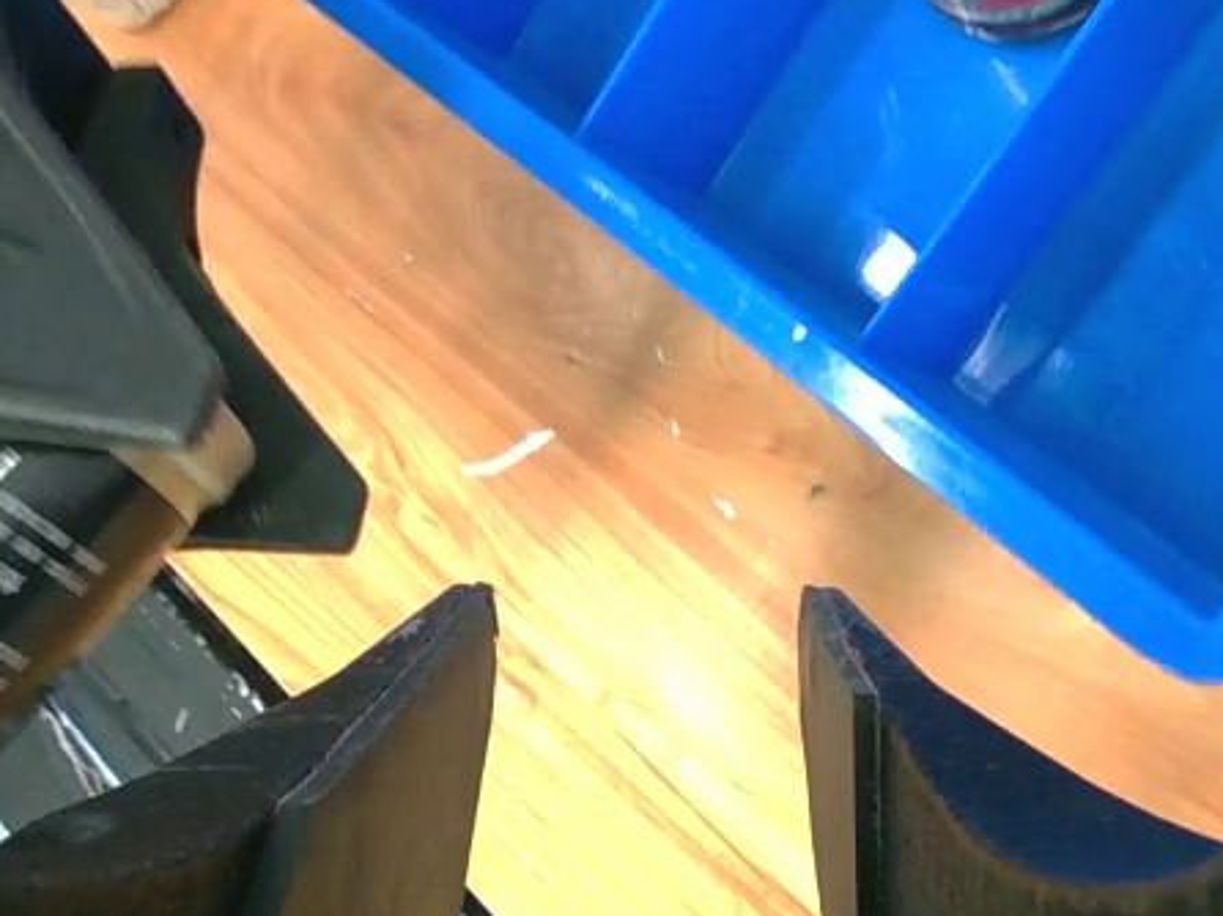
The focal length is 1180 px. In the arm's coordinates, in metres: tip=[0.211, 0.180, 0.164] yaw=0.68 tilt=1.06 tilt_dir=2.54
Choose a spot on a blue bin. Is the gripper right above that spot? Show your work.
Blue bin: at (1183, 259)
Going straight down, the gripper lands at: (949, 610)
Offset right in the image ≈ 0.055 m
Offset up in the image ≈ 0.076 m
Image right, in the arm's axes = (cos(yaw), sin(yaw)) = (cos(0.68), sin(0.68)) = (0.778, 0.629)
Image up, in the arm's axes = (-sin(yaw), cos(yaw)) = (-0.629, 0.778)
Move = offset right × image right + offset up × image up = 0.055 × (0.778, 0.629) + 0.076 × (-0.629, 0.778) = (-0.005, 0.094) m
Goal = tip + move = (0.211, 0.180) + (-0.005, 0.094) = (0.206, 0.274) m
Distance to move = √((-0.005)² + 0.094²) = 0.094 m
Lined up (within 0.02 m)? 0.094 ≥ 0.02, so no
